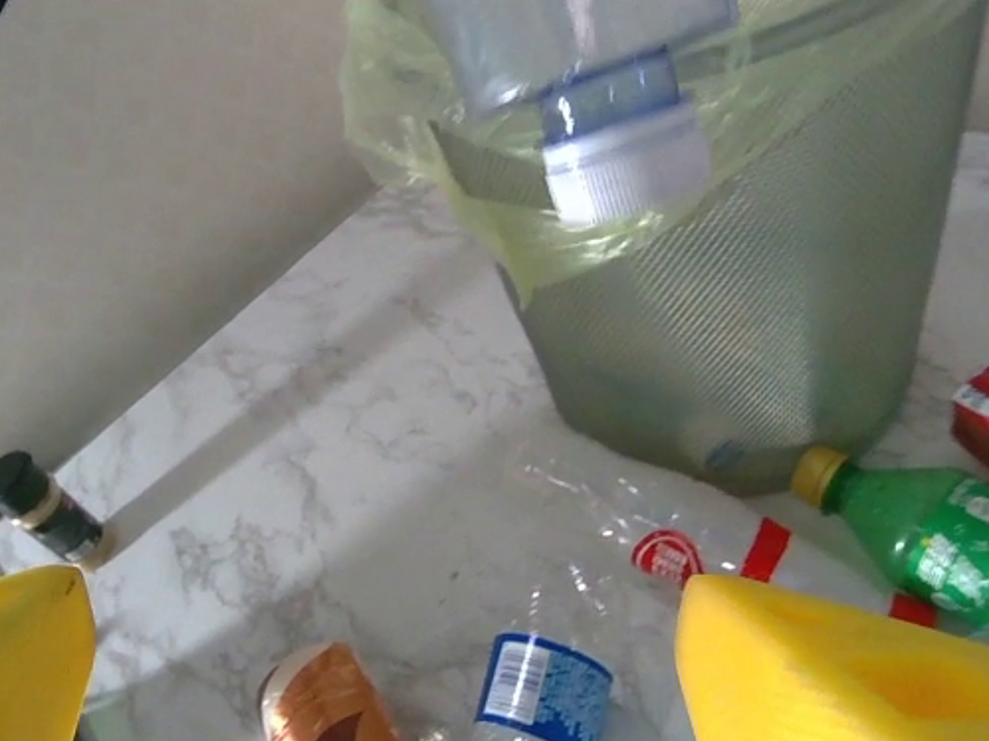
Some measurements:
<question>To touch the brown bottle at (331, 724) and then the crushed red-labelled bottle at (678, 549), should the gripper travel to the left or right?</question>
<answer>Right</answer>
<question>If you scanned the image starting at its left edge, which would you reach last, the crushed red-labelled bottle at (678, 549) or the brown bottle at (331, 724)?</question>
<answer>The crushed red-labelled bottle</answer>
